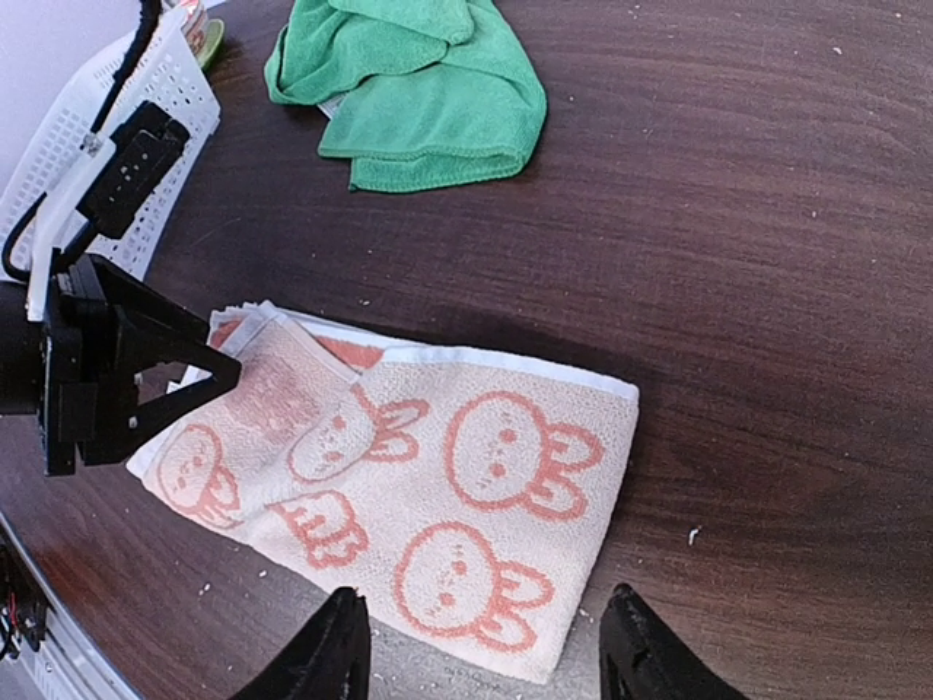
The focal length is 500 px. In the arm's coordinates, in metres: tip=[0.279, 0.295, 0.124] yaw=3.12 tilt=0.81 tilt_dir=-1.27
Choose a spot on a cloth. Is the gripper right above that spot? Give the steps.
Cloth: pixel (439, 480)
Spot straight below the gripper: (561, 565)
Gap right in the image ≈ -0.052 m
Gap up in the image ≈ 0.037 m
Image right, in the arm's axes = (cos(yaw), sin(yaw)) = (cos(3.12), sin(3.12)) = (-1.000, 0.022)
Image up, in the arm's axes = (-sin(yaw), cos(yaw)) = (-0.022, -1.000)
Move = gap right · image right + gap up · image up = -0.052 · (-1.000, 0.022) + 0.037 · (-0.022, -1.000) = (0.051, -0.038) m
New position = tip + move = (0.279, 0.295) + (0.051, -0.038) = (0.330, 0.257) m
Length of the move = √(0.051² + (-0.038)²) = 0.064 m
Lined up (within 0.02 m)? 0.064 ≥ 0.02, so no
